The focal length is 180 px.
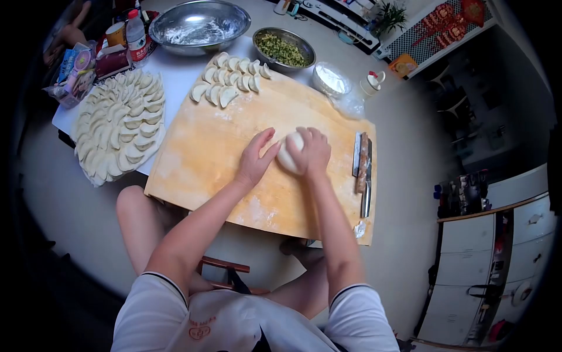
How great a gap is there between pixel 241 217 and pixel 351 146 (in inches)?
17.15

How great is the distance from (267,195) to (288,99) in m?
0.311

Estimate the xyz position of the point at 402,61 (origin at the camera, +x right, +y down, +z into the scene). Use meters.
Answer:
(1.729, -1.656, 1.942)

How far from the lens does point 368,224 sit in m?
0.549

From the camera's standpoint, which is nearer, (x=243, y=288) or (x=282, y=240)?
(x=243, y=288)

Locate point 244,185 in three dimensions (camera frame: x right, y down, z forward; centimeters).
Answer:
(-9.2, 3.1, 37.5)

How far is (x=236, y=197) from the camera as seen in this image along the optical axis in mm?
368

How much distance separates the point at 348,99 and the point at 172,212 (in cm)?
75.2

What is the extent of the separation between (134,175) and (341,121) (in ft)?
2.436

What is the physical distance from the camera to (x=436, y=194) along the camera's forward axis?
71.70 inches

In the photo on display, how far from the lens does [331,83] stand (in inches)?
26.03

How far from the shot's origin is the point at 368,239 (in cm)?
53.8

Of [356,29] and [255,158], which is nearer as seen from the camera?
[255,158]

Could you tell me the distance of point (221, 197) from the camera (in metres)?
0.340

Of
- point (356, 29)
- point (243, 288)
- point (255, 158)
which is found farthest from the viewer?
point (356, 29)

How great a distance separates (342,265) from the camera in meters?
0.317

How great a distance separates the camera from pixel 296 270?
0.597 metres

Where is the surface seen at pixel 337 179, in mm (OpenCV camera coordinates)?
(156, 27, 554)

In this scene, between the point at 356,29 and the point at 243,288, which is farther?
the point at 356,29

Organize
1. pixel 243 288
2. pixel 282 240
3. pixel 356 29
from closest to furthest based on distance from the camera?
pixel 243 288 < pixel 282 240 < pixel 356 29

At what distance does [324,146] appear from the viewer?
0.448 m

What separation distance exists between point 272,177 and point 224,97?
248 millimetres

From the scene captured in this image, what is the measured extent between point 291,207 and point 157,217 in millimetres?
353
